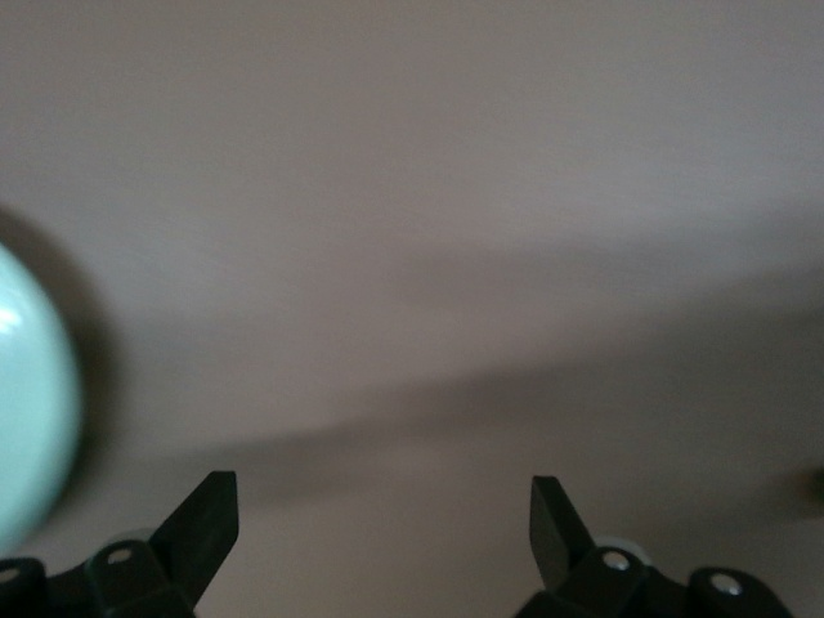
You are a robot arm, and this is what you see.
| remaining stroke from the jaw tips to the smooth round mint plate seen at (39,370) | 7.7 centimeters |
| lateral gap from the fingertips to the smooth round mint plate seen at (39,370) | left by 17.2 centimeters |
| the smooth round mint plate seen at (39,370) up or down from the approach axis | up |
